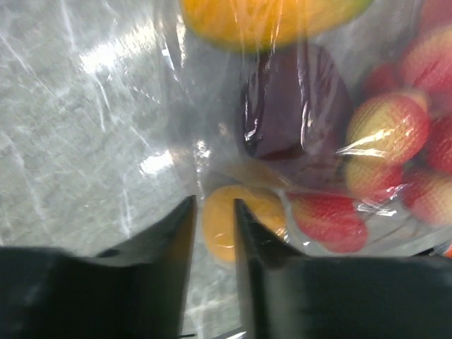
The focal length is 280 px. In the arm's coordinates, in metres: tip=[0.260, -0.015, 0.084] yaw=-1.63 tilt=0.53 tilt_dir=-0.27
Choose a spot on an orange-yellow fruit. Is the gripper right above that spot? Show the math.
Orange-yellow fruit: at (264, 204)
Spot straight below the gripper: (206, 159)
Gap right in the image ~ 0.037 m
Gap up in the image ~ -0.020 m
Image right, in the arm's axes = (cos(yaw), sin(yaw)) = (cos(-1.63), sin(-1.63)) = (-0.059, -0.998)
Image up, in the arm's axes = (-sin(yaw), cos(yaw)) = (0.998, -0.059)
Move = gap right * image right + gap up * image up = 0.037 * (-0.059, -0.998) + (-0.020) * (0.998, -0.059) = (-0.022, -0.036) m
Goal = tip + move = (0.260, -0.015) + (-0.022, -0.036) = (0.238, -0.051) m
Distance to move = sqrt((-0.022)**2 + (-0.036)**2) = 0.042 m
Lined up (within 0.02 m)? 0.042 >= 0.02, so no
